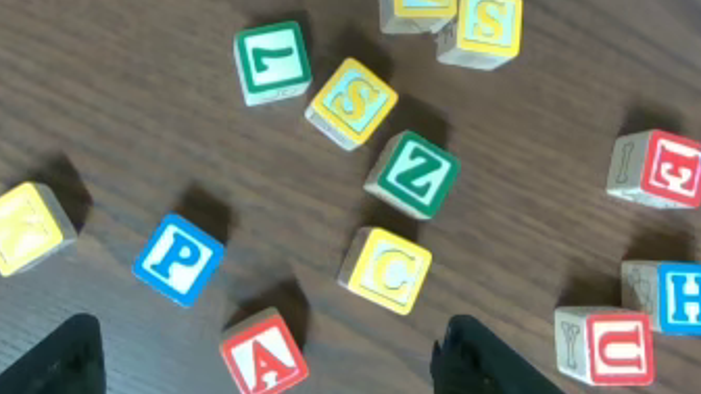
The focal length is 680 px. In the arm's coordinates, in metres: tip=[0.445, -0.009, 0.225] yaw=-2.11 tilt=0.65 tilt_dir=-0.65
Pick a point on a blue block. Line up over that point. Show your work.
Blue block: pixel (180, 259)
Going straight down, the gripper lands at: (221, 275)
Offset right in the picture: about -0.019 m
Offset up in the picture: about 0.008 m
Picture right, in the arm's axes = (cos(yaw), sin(yaw)) = (cos(-2.11), sin(-2.11)) = (-0.513, -0.858)
Picture up, in the arm's axes = (-sin(yaw), cos(yaw)) = (0.858, -0.513)
Move = offset right * picture right + offset up * picture up = -0.019 * (-0.513, -0.858) + 0.008 * (0.858, -0.513) = (0.017, 0.012) m
Target = tip + move = (0.445, -0.009) + (0.017, 0.012) = (0.462, 0.003) m
Length of the move = sqrt(0.017^2 + 0.012^2) = 0.021 m
Already lined up (within 0.02 m)? 0.021 >= 0.02, so no
